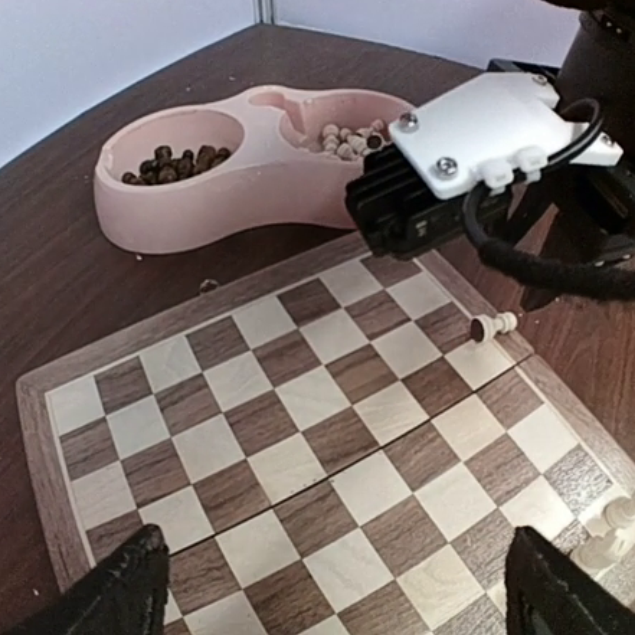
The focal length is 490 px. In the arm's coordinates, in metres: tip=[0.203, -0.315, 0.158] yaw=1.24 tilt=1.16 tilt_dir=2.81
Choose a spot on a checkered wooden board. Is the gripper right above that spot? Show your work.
Checkered wooden board: pixel (339, 460)
Going straight down, the gripper lands at: (339, 613)
Offset right in the picture: about -0.001 m
Offset up in the picture: about 0.076 m
Picture right, in the arm's axes = (cos(yaw), sin(yaw)) = (cos(1.24), sin(1.24)) = (0.325, 0.946)
Picture up, in the arm's axes = (-sin(yaw), cos(yaw)) = (-0.946, 0.325)
Move = offset right * picture right + offset up * picture up = -0.001 * (0.325, 0.946) + 0.076 * (-0.946, 0.325) = (-0.072, 0.024) m
Target = tip + move = (0.203, -0.315) + (-0.072, 0.024) = (0.131, -0.291) m
Length of the move = sqrt((-0.072)^2 + 0.024^2) = 0.076 m
Lined up (within 0.02 m)? 0.076 >= 0.02, so no
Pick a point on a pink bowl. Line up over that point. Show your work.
Pink bowl: pixel (278, 179)
Going straight down, the gripper lands at: (339, 613)
Offset right in the picture: about -0.048 m
Offset up in the picture: about 0.287 m
Picture right, in the arm's axes = (cos(yaw), sin(yaw)) = (cos(1.24), sin(1.24)) = (0.325, 0.946)
Picture up, in the arm's axes = (-sin(yaw), cos(yaw)) = (-0.946, 0.325)
Move = offset right * picture right + offset up * picture up = -0.048 * (0.325, 0.946) + 0.287 * (-0.946, 0.325) = (-0.287, 0.048) m
Target = tip + move = (0.203, -0.315) + (-0.287, 0.048) = (-0.084, -0.267) m
Length of the move = sqrt((-0.287)^2 + 0.048^2) = 0.291 m
Lined up before the move (within 0.02 m)? 0.291 >= 0.02, so no
